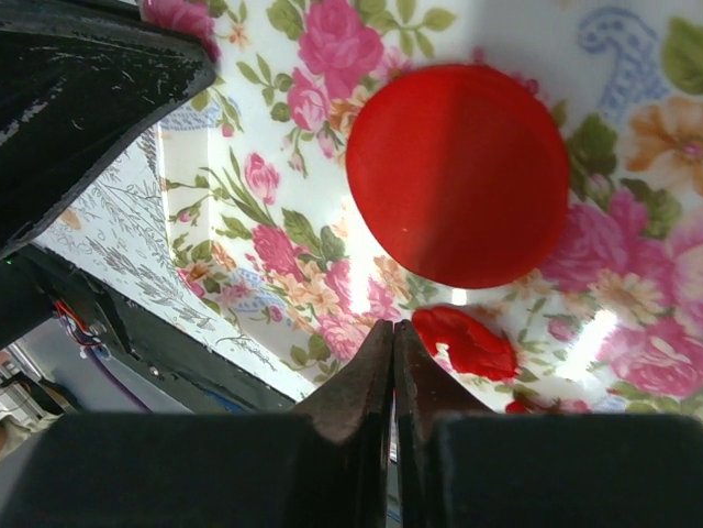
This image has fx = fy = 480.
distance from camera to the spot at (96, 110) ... 13.6 centimetres
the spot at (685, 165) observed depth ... 8.8 centimetres
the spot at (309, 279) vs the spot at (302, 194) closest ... The spot at (302, 194)
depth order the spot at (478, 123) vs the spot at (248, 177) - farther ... The spot at (248, 177)
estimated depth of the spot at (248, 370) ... 29.7 centimetres
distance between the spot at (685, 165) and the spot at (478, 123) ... 4.3 centimetres
